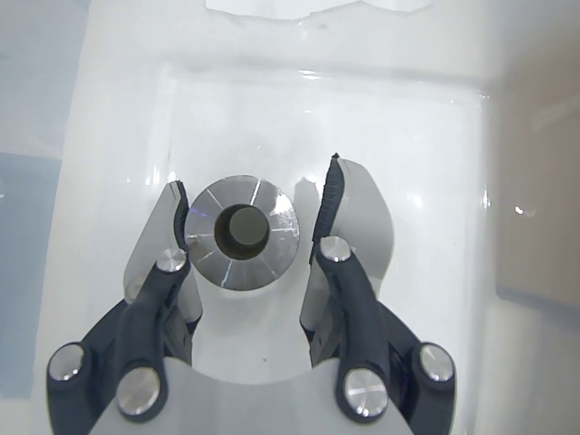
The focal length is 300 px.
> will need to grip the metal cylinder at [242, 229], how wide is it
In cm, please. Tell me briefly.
About 3.6 cm, judging by the image.
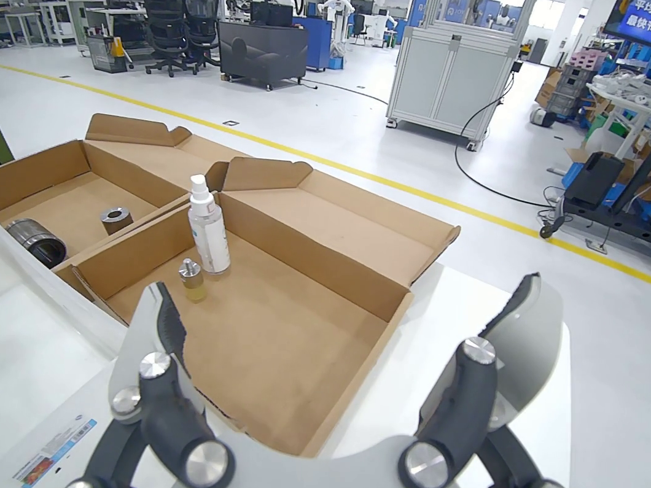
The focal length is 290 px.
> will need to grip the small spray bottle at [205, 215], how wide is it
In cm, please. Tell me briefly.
About 3.8 cm, judging by the image.
